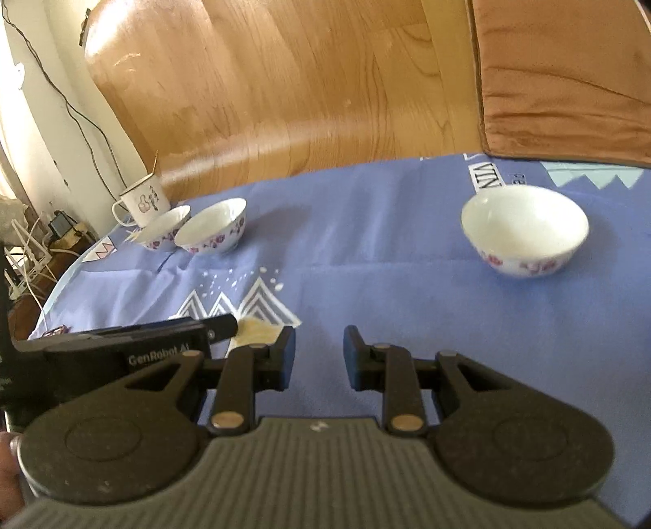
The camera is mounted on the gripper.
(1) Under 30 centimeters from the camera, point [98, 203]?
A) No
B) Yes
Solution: A
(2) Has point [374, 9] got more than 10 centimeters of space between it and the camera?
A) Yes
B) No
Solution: A
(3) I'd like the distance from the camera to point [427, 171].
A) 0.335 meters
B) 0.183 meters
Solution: A
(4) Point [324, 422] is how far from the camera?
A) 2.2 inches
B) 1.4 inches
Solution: A
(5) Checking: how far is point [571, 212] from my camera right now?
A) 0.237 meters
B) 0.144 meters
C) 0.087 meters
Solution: B
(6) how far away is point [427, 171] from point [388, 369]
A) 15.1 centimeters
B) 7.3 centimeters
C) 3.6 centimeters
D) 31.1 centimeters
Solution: D
